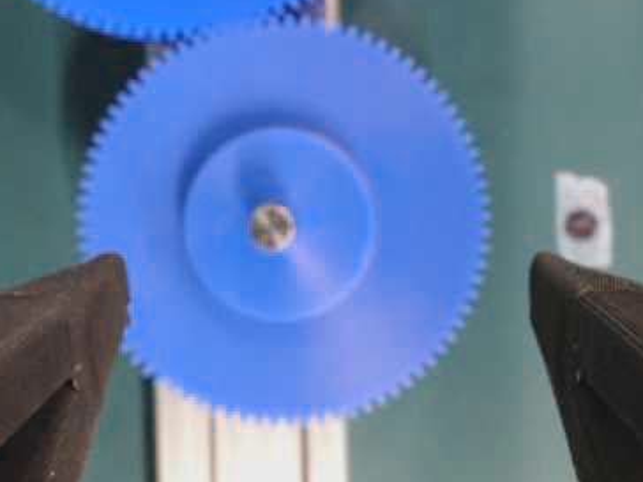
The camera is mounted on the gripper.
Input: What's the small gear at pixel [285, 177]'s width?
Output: 12.8 centimetres
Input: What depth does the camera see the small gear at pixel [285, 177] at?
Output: 33.9 centimetres
